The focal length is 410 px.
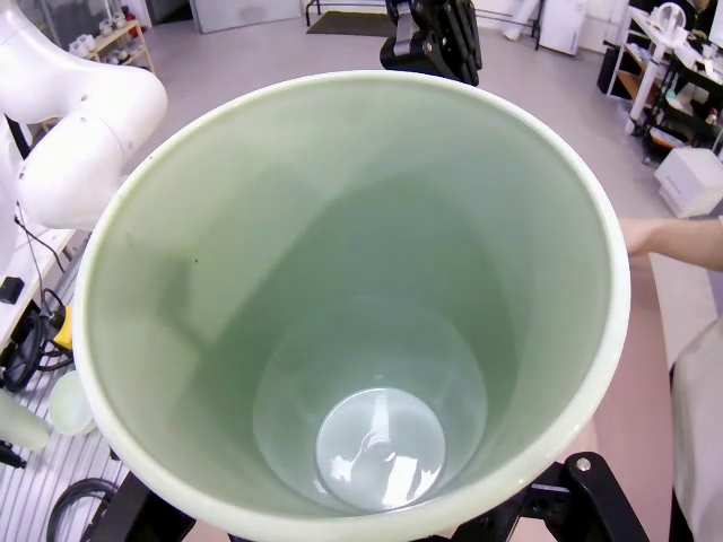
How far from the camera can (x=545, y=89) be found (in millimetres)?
2447

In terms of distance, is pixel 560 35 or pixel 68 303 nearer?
pixel 68 303

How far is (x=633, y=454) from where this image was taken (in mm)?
372

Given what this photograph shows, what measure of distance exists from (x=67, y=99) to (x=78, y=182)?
11.5 cm

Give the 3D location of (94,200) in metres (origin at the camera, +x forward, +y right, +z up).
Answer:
(0.402, -0.320, 0.094)

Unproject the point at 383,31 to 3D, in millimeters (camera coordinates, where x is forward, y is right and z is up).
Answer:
(3010, 138, 2095)

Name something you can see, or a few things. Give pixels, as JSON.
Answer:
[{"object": "tumbler", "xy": [349, 293]}]

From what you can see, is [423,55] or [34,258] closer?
[423,55]

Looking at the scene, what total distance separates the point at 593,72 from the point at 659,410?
10.717ft

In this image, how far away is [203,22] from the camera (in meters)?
3.23

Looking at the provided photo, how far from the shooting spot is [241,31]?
127.81 inches

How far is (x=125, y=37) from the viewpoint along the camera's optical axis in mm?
2284

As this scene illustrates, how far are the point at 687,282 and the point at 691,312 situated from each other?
0.17m

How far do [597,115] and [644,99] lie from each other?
1.233 ft

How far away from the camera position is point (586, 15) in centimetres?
269.0

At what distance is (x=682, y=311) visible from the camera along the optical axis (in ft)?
4.70

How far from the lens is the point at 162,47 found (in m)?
3.22

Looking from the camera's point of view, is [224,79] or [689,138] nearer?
[689,138]
